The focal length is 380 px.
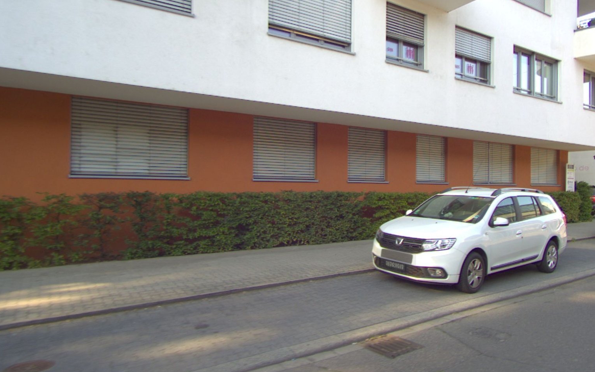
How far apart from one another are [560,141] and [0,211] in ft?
58.7

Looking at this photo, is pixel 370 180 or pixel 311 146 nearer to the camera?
pixel 311 146

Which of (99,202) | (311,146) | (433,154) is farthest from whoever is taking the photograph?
(433,154)

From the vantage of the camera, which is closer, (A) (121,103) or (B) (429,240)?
(B) (429,240)

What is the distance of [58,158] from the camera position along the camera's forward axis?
7.53 m

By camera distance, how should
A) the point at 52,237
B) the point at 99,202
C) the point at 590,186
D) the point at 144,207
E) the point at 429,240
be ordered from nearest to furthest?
the point at 429,240, the point at 52,237, the point at 99,202, the point at 144,207, the point at 590,186

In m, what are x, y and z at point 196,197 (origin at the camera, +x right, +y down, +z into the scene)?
(-2.20, 0.24, 8.43)

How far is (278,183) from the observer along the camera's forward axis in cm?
999

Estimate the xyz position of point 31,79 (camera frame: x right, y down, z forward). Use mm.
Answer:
(-4528, -1738, 6572)

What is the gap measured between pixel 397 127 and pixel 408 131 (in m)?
0.81

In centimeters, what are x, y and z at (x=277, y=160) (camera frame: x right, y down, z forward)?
(-53, -64, 1011)

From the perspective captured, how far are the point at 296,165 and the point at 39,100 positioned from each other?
5.85m

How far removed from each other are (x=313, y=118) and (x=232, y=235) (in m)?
3.65

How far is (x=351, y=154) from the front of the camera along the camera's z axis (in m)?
11.4

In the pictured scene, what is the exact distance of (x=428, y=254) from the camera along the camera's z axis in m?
5.60

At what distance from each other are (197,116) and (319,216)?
4133 mm

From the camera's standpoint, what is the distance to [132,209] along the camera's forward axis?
8.14 m

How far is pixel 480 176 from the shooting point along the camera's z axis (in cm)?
1457

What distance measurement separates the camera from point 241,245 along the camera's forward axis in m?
8.83

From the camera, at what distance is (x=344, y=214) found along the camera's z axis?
33.3 feet

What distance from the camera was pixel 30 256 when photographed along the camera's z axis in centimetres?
732

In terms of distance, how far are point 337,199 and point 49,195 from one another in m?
6.44

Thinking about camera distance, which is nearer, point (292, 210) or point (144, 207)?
point (144, 207)
